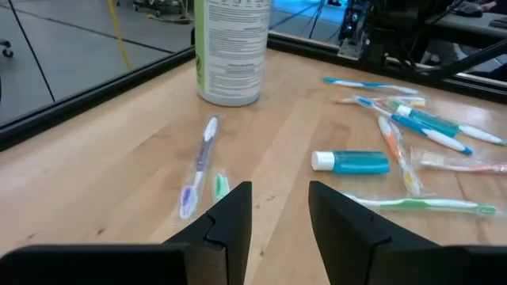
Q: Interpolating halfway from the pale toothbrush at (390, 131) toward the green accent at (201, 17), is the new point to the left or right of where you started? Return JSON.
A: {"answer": "left"}
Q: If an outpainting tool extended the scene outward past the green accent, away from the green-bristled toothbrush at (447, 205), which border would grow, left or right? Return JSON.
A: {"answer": "left"}
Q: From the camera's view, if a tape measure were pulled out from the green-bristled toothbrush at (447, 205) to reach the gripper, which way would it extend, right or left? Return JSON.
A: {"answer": "left"}
